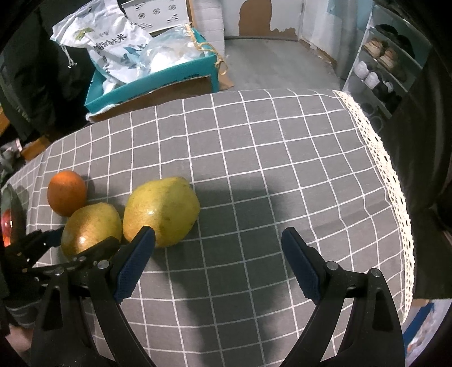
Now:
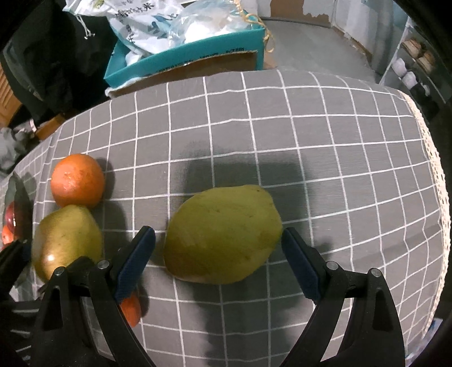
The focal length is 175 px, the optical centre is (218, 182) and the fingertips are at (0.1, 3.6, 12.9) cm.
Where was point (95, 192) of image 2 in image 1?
[80, 193]
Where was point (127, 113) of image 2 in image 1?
[103, 135]
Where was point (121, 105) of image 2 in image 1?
[99, 129]
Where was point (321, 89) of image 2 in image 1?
[244, 104]
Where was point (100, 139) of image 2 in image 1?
[83, 156]
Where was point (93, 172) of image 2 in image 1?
[78, 181]
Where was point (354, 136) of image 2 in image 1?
[276, 136]
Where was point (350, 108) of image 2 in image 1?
[273, 114]
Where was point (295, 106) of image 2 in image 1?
[222, 120]
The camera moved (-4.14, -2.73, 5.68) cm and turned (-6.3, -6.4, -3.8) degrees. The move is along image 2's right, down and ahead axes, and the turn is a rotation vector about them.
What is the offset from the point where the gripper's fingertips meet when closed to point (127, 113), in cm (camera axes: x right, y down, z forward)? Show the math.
In image 1: (103, 135)
Lens distortion: too large to triangulate
Estimated depth ≈ 17.3 cm
Right of the camera ≈ -10.7 cm
Down from the camera ≈ -8.1 cm
Offset = (right, down, depth) - fingertips = (-10.7, -8.1, 17.3) - (0.1, 3.6, 12.9) = (-10.8, -11.7, 4.4) cm
Would closing now pinch that exact spot? no
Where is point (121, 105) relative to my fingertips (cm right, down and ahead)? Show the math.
In image 1: (99, 129)
Lens distortion: too large to triangulate
Estimated depth ≈ 17.3 cm
Right of the camera ≈ -11.7 cm
Down from the camera ≈ -9.3 cm
Offset = (right, down, depth) - fingertips = (-11.7, -9.3, 17.3) - (0.1, 3.6, 12.9) = (-11.8, -12.9, 4.4) cm
Would closing now pinch that exact spot? no
